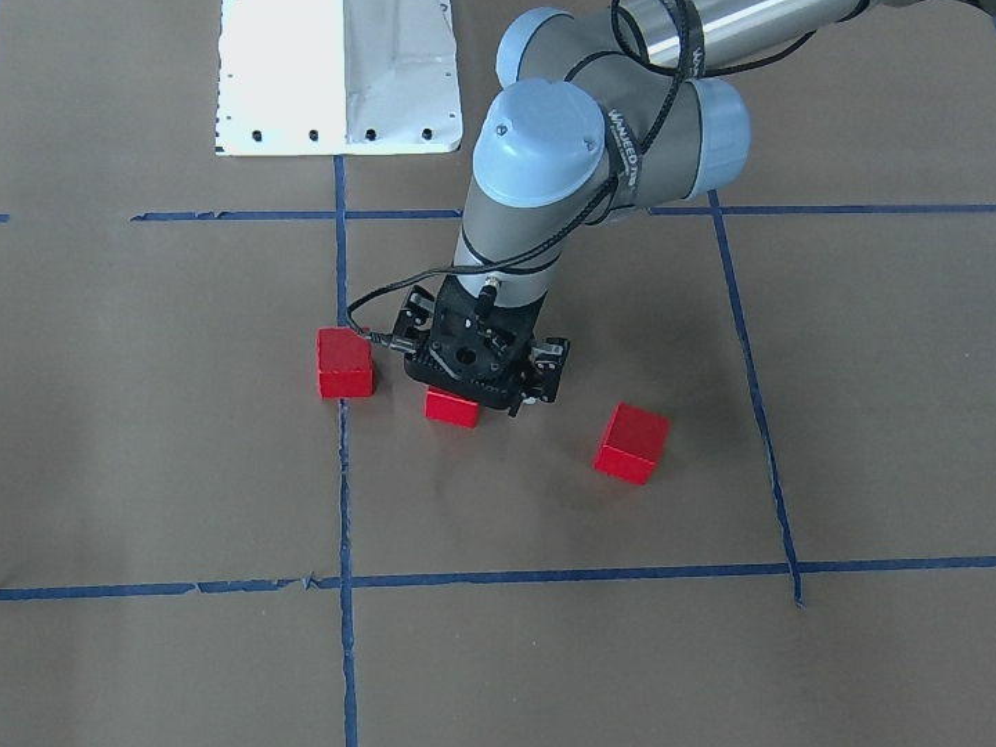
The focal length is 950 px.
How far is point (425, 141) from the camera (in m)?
1.025
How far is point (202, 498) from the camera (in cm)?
86.0
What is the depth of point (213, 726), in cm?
78.1
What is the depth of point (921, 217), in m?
1.026
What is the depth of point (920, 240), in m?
1.014
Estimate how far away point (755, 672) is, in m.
0.818
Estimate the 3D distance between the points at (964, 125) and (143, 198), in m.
0.916
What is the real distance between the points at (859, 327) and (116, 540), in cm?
75.4
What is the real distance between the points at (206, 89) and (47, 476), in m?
0.483
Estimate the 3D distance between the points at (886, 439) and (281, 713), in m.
0.621
